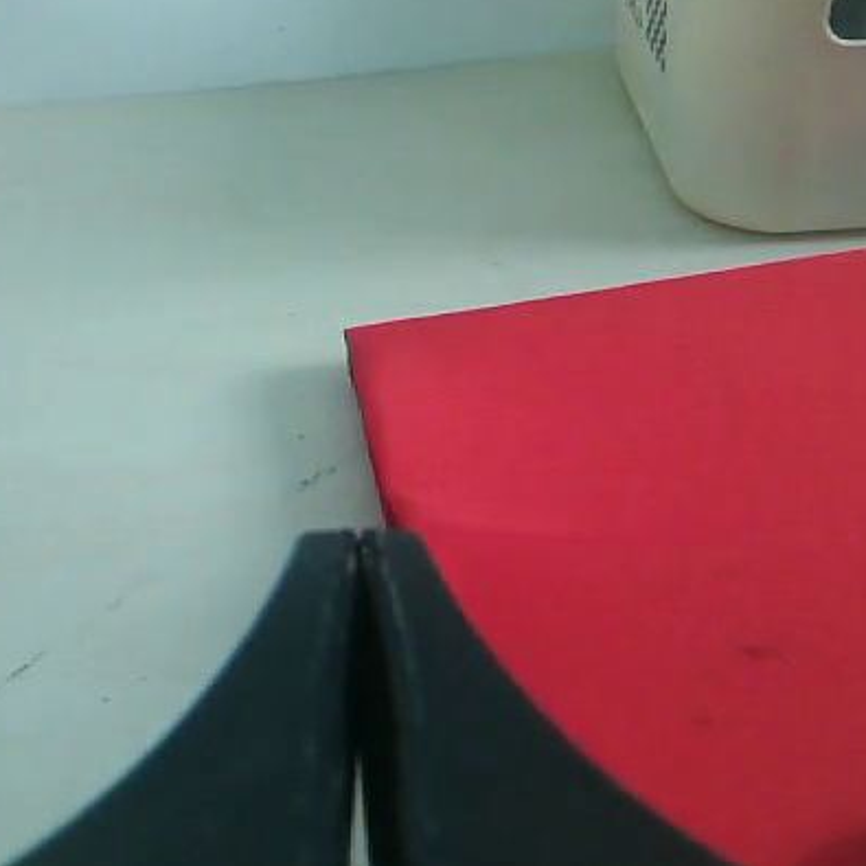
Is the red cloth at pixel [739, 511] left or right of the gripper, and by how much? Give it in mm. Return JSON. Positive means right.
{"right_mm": 117}

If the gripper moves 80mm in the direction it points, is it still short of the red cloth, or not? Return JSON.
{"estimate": true}

